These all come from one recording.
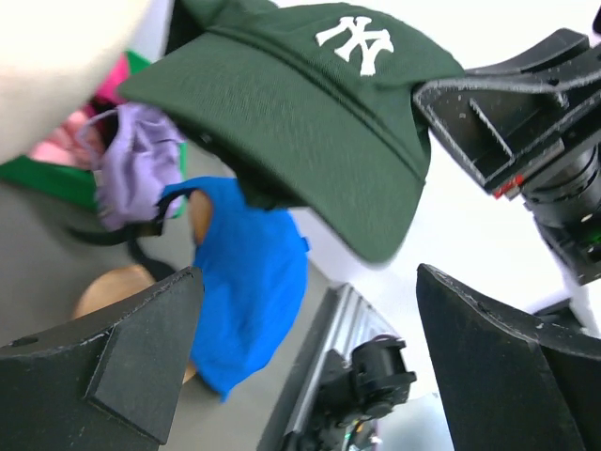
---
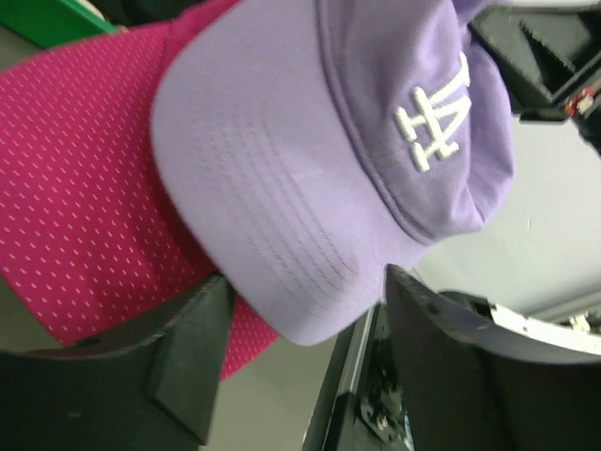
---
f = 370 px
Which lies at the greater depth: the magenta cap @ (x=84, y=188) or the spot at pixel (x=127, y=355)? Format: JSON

{"estimate": "magenta cap @ (x=84, y=188)"}

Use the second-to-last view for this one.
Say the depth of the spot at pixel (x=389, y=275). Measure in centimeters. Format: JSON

{"estimate_cm": 79.5}

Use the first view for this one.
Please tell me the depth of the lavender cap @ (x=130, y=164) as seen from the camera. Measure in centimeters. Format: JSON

{"estimate_cm": 41.5}

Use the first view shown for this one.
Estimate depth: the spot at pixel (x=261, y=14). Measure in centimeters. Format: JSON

{"estimate_cm": 18.6}

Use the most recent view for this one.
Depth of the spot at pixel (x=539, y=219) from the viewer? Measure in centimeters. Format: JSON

{"estimate_cm": 64.6}

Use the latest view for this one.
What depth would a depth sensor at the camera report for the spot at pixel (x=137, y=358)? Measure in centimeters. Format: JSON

{"estimate_cm": 6.8}

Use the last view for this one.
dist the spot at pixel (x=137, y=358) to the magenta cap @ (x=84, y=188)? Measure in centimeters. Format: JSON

{"estimate_cm": 8.6}

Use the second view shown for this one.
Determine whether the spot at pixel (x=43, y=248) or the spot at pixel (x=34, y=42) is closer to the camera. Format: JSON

{"estimate": "spot at pixel (x=43, y=248)"}

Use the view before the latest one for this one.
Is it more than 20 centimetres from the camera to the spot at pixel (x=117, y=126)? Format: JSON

{"estimate": true}

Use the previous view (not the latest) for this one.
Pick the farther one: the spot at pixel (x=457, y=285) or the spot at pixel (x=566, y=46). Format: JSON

{"estimate": "spot at pixel (x=566, y=46)"}

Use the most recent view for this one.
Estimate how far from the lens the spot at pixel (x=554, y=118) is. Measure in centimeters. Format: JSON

{"estimate_cm": 25.0}

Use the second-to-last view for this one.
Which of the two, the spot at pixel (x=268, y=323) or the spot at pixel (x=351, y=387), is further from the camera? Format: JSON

{"estimate": "spot at pixel (x=351, y=387)"}

